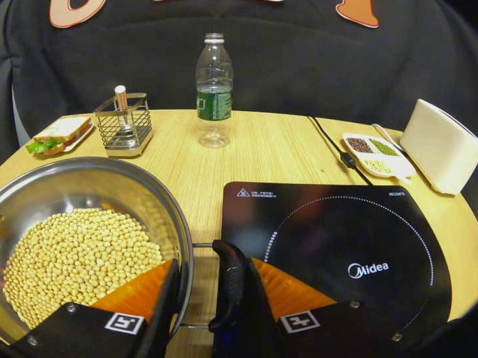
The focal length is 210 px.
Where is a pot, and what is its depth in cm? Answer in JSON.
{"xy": [77, 240], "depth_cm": 19.2}
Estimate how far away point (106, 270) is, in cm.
16.8
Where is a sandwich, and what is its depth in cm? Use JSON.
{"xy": [59, 134], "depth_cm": 37.5}
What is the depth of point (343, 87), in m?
0.514
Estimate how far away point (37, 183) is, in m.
0.202
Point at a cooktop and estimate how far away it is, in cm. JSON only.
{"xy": [334, 253], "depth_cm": 15.6}
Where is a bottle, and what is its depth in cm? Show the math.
Pixel: (214, 91)
Edge pixels: (196, 90), (232, 90)
Size in the image = 232 - 196 = 36 px
True size ~ 5.9 cm
Distance = focal length * true size / size in the image = 210 * 5.9 / 36 = 34.4 cm
